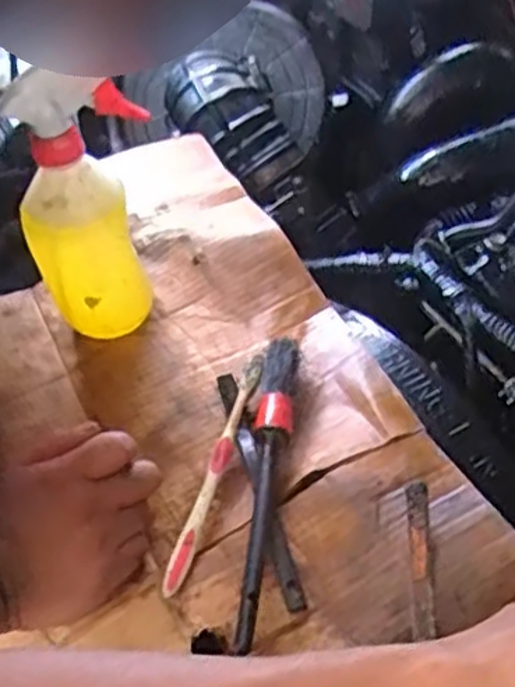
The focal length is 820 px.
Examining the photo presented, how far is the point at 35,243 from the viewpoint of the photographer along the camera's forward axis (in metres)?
0.561

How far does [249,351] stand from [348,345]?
0.243 feet

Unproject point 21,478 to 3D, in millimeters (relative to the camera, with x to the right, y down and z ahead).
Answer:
(-142, 81, 494)

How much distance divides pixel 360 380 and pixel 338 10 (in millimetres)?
545

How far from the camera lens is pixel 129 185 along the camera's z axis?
2.392ft

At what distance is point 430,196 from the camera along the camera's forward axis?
2.785 feet

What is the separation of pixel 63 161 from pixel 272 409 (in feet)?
0.683

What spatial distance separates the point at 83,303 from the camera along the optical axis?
59.3 centimetres

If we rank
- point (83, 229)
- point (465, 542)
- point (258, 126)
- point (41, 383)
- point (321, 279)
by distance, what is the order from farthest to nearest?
1. point (258, 126)
2. point (321, 279)
3. point (41, 383)
4. point (83, 229)
5. point (465, 542)

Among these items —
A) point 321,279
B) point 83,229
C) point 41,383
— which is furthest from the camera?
point 321,279

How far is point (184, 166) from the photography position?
74.5 centimetres

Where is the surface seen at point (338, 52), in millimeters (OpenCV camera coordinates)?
(99, -354, 1002)

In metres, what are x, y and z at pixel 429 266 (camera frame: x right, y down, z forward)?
(0.140, -0.063, 0.667)

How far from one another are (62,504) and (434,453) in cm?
23.6

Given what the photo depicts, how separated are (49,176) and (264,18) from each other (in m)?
0.495

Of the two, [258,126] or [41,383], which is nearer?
[41,383]

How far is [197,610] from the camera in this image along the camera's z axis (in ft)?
1.579

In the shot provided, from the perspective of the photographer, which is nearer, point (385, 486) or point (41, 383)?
point (385, 486)

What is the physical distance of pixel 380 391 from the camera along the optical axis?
1.860 feet

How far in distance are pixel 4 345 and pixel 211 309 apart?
0.533ft

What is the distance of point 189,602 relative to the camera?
1.591 feet

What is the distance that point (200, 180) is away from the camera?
0.736 meters

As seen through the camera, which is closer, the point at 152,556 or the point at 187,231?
the point at 152,556
